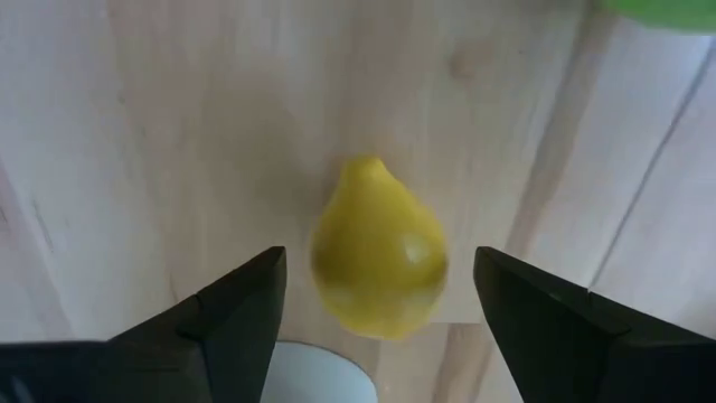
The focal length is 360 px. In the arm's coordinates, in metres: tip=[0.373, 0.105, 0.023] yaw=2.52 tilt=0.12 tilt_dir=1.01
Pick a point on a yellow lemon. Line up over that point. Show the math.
Yellow lemon: at (380, 256)
Going straight down, the gripper lands at: (392, 262)
Gap right in the image ≈ -0.004 m
Gap up in the image ≈ 0.003 m
Image right, in the arm's axes = (cos(yaw), sin(yaw)) = (cos(2.52), sin(2.52)) = (-0.813, 0.582)
Image up, in the arm's axes = (-sin(yaw), cos(yaw)) = (-0.582, -0.813)
Move = gap right × image right + gap up × image up = -0.004 × (-0.813, 0.582) + 0.003 × (-0.582, -0.813) = (0.002, -0.005) m
Target = tip + move = (0.373, 0.105) + (0.002, -0.005) = (0.375, 0.100) m
Length of the move = √(0.002² + (-0.005)²) = 0.005 m
Lined up to begin with (within 0.02 m)? 0.005 < 0.02, so yes
